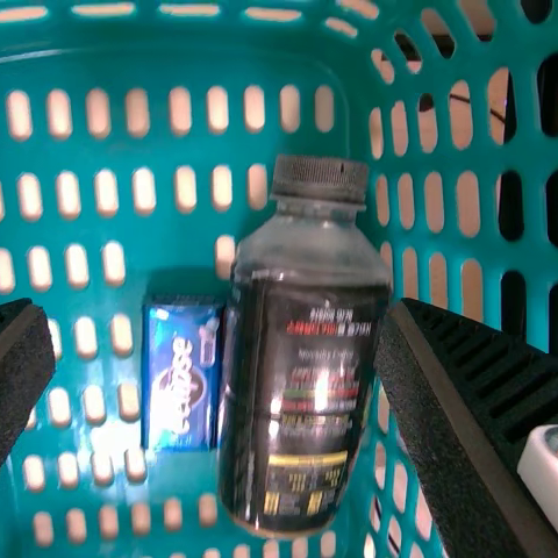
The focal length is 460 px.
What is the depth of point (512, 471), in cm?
6.6
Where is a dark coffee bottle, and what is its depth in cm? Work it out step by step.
Location: (302, 384)
Edges: (262, 535), (334, 158)
Apparent size = √((334 - 262)² + (535 - 158)²) = 384 px
Real size ≈ 16.2 cm
Depth = focal length × real size / apparent size = 460 × 16.2 / 384 = 19.4 cm
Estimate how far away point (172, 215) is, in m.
0.226
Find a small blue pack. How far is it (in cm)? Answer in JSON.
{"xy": [183, 376], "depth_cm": 21.8}
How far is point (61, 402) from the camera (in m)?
0.237
